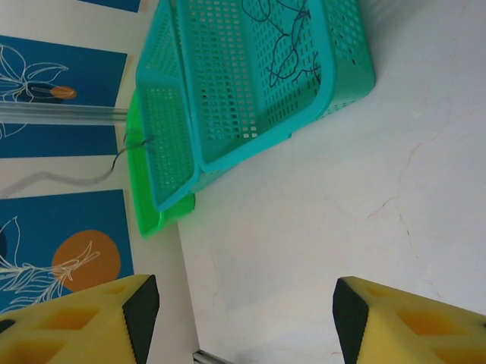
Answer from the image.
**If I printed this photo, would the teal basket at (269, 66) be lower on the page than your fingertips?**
No.

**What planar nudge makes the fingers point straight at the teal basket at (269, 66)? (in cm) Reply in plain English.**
Shift it 3.5 cm to the right and 2.8 cm up.

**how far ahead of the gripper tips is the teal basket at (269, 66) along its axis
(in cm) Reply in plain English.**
39.6 cm more.

